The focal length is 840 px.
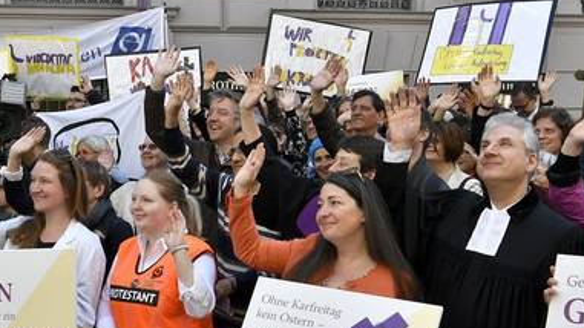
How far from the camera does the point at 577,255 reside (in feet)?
9.40

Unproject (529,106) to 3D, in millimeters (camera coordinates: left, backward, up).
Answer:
(-2026, -7109, 490)

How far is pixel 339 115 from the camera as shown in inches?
249

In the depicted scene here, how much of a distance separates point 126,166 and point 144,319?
3.85 metres

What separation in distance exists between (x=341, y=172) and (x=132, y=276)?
0.97 meters

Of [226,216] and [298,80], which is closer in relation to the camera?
[226,216]

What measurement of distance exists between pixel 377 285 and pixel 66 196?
4.98 feet

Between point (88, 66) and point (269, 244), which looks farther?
point (88, 66)

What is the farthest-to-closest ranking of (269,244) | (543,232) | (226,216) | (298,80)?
(298,80) > (226,216) > (269,244) > (543,232)

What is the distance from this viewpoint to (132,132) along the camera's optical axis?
7106mm

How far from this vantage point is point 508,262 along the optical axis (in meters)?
2.91

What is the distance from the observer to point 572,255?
2823 mm

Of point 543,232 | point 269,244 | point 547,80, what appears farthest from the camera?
point 547,80

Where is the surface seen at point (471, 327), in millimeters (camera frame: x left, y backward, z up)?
(-631, -2927, -575)

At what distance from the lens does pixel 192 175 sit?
14.2 feet

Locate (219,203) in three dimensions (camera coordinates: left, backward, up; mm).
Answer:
(366, -4260, -199)

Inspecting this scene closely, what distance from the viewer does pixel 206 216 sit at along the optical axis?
14.8ft

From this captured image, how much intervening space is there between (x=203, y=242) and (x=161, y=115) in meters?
1.16

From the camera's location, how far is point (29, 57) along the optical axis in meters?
9.06

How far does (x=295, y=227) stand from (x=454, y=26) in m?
5.73

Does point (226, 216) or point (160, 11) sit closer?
point (226, 216)

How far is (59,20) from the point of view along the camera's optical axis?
11054mm

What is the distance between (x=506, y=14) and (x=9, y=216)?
5.93m
